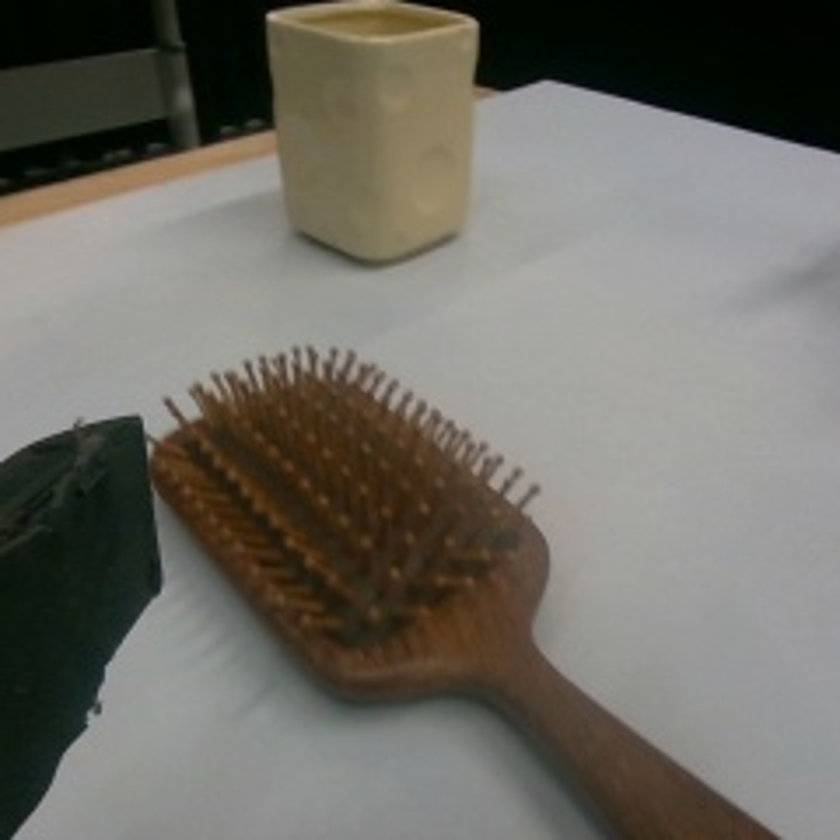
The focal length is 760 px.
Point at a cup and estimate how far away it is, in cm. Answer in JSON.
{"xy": [372, 61], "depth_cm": 33.2}
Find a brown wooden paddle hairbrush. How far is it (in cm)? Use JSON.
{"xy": [327, 481], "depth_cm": 23.0}
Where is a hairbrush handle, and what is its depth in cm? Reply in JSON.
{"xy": [652, 799], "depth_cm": 16.7}
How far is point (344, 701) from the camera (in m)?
0.202
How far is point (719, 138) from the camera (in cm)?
59.2
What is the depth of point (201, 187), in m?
0.476
